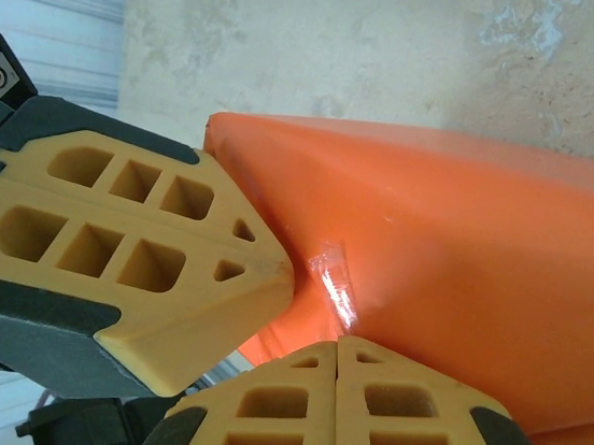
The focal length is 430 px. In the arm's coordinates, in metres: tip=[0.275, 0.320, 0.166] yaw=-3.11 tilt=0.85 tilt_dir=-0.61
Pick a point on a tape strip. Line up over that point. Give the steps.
Tape strip: pixel (335, 290)
Where the gripper would land: (554, 273)
Gap right in the picture ≈ 0.001 m
Gap up in the picture ≈ 0.016 m, after correcting for the viewing angle (in raw pixels, the point is below the landing spot)
Picture right, in the arm's axes = (cos(yaw), sin(yaw)) = (cos(-3.11), sin(-3.11)) = (-1.000, -0.032)
Picture up, in the arm's axes = (-sin(yaw), cos(yaw)) = (0.032, -1.000)
Move = gap right · picture right + gap up · picture up = 0.001 · (-1.000, -0.032) + 0.016 · (0.032, -1.000) = (0.000, -0.016) m
New position = tip + move = (0.275, 0.320) + (0.000, -0.016) = (0.275, 0.304) m
Length of the move = √(0.000² + (-0.016)²) = 0.016 m
Lined up before the move (within 0.02 m)? 0.016 < 0.02, so yes
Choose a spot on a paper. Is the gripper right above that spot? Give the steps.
Paper: pixel (501, 284)
Where the gripper would land: (554, 273)
Gap right in the picture ≈ 0.037 m, after correcting for the viewing angle (in raw pixels, the point is left of the landing spot)
Gap up in the picture ≈ 0.022 m, after correcting for the viewing angle (in raw pixels, the point is below the landing spot)
Picture right, in the arm's axes = (cos(yaw), sin(yaw)) = (cos(-3.11), sin(-3.11)) = (-1.000, -0.032)
Picture up, in the arm's axes = (-sin(yaw), cos(yaw)) = (0.032, -1.000)
Move = gap right · picture right + gap up · picture up = 0.037 · (-1.000, -0.032) + 0.022 · (0.032, -1.000) = (-0.036, -0.023) m
New position = tip + move = (0.275, 0.320) + (-0.036, -0.023) = (0.239, 0.297) m
Length of the move = √((-0.036)² + (-0.023)²) = 0.043 m
Lined up (within 0.02 m)? 0.043 ≥ 0.02, so no
